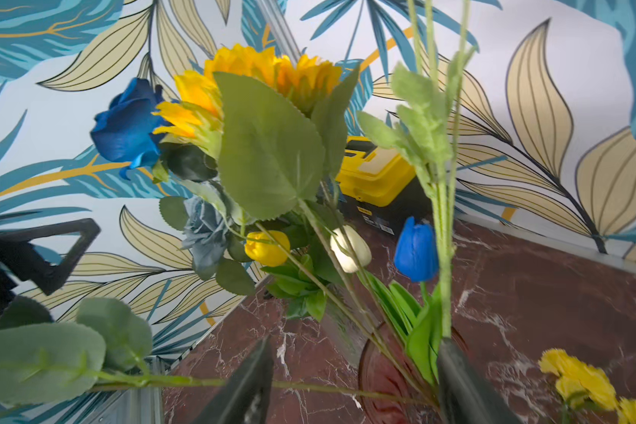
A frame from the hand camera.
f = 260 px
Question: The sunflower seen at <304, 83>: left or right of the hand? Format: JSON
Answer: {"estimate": "left"}

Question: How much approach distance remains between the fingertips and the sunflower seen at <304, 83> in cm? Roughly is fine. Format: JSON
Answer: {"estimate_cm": 13}

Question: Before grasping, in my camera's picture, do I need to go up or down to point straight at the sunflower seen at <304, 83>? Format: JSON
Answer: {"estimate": "up"}

